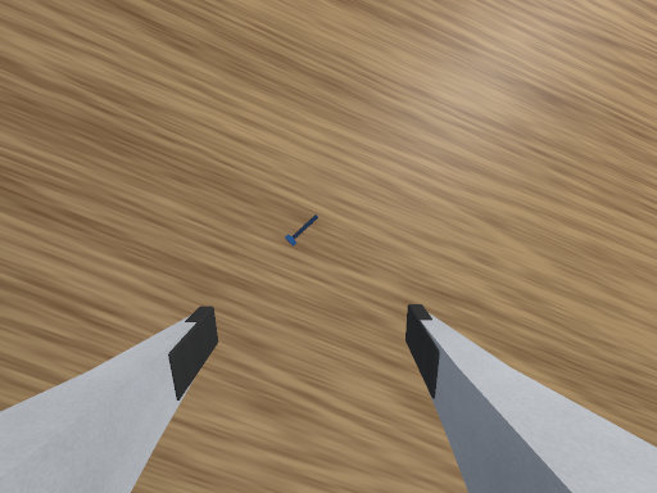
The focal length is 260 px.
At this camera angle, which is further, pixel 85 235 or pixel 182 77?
pixel 182 77

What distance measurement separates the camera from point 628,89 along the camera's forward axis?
0.696 ft

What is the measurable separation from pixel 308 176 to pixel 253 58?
3.49 inches

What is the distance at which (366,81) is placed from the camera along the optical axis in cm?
18.2

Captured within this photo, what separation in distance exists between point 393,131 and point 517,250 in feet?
0.38

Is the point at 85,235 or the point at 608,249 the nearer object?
the point at 85,235

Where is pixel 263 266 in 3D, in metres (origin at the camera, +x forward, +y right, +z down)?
(0.153, -0.038, 0.012)

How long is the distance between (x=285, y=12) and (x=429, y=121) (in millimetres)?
125

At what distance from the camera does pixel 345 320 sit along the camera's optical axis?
0.15m

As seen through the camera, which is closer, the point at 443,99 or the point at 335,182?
the point at 335,182

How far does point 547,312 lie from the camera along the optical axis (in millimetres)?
171

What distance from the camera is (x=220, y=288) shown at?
0.15 metres

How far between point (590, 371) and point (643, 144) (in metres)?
0.18

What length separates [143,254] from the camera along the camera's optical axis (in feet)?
0.48

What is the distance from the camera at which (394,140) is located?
0.582 ft

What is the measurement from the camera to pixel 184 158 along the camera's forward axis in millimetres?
157

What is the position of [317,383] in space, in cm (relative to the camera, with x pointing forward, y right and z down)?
(14.7, -0.6, 7.6)
